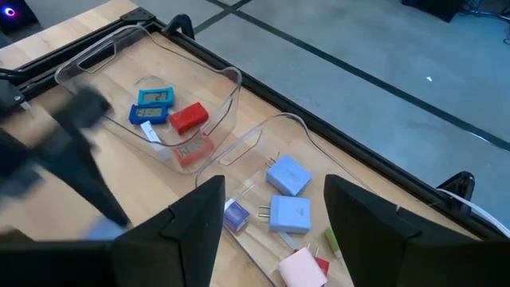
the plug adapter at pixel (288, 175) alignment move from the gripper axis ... right by 4.1 cm, then down by 13.0 cm
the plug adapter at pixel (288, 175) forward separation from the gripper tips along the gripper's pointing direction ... 25.4 cm
